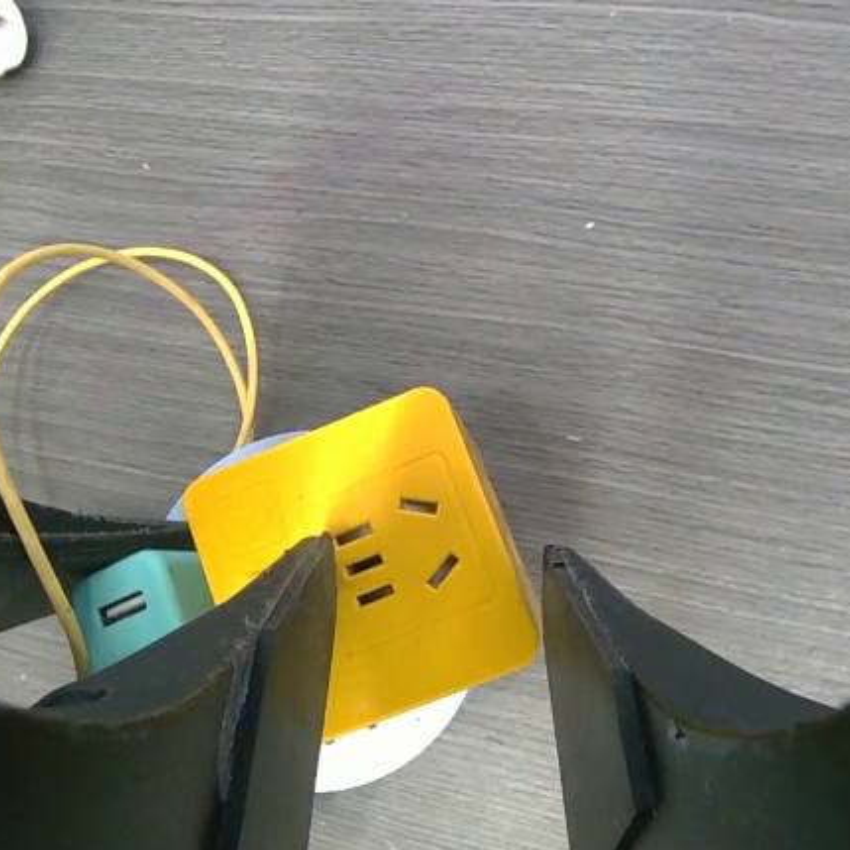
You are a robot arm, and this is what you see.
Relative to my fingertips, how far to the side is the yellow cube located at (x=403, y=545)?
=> left by 0.7 cm
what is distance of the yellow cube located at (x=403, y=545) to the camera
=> 15.3 cm
